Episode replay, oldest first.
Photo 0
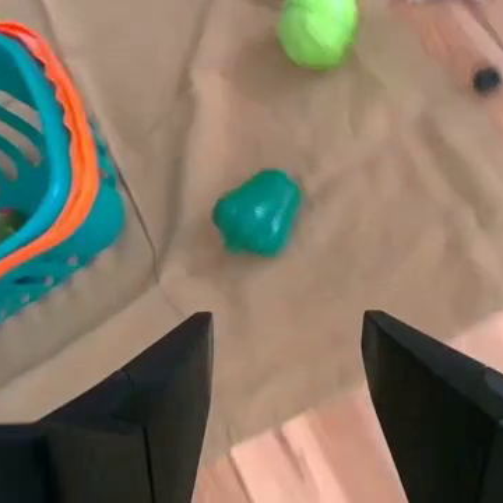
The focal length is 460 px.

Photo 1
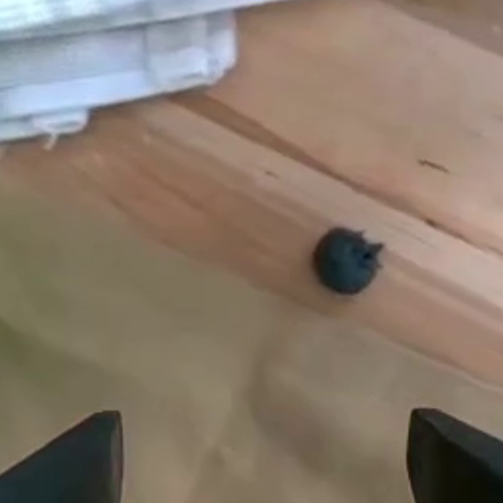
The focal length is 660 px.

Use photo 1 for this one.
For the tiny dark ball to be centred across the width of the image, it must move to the left.
